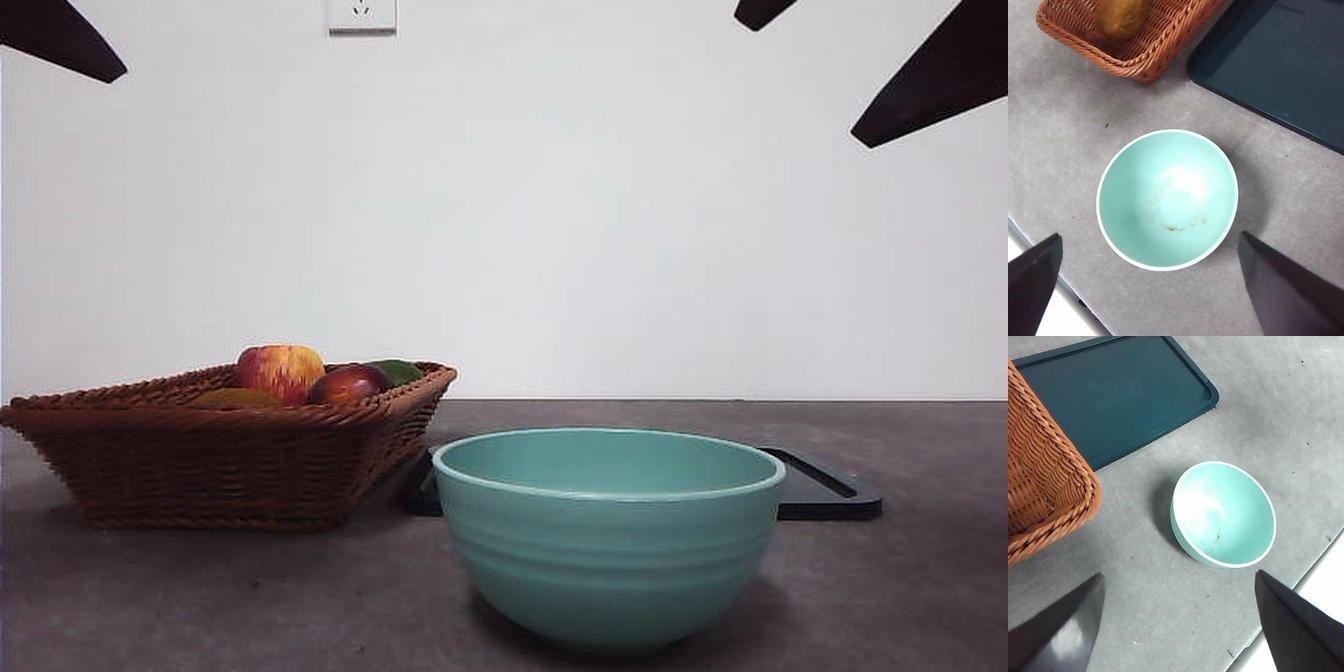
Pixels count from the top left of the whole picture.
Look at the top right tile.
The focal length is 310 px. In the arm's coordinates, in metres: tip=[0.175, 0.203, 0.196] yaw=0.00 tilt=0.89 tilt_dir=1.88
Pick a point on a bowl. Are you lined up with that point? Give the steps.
Bowl: pixel (1165, 199)
Spot straight below the gripper: (1220, 288)
Offset right in the image ~ -0.046 m
Offset up in the image ~ 0.083 m
Image right, in the arm's axes = (cos(yaw), sin(yaw)) = (cos(0.00), sin(0.00)) = (1.000, 0.000)
Image up, in the arm's axes = (-sin(yaw), cos(yaw)) = (0.000, 1.000)
Move = offset right * image right + offset up * image up = -0.046 * (1.000, 0.000) + 0.083 * (0.000, 1.000) = (-0.046, 0.083) m
Target = tip + move = (0.175, 0.203) + (-0.046, 0.083) = (0.129, 0.286) m
Distance to move = sqrt((-0.046)**2 + 0.083**2) = 0.095 m
Lined up (within 0.02 m)? 0.095 >= 0.02, so no
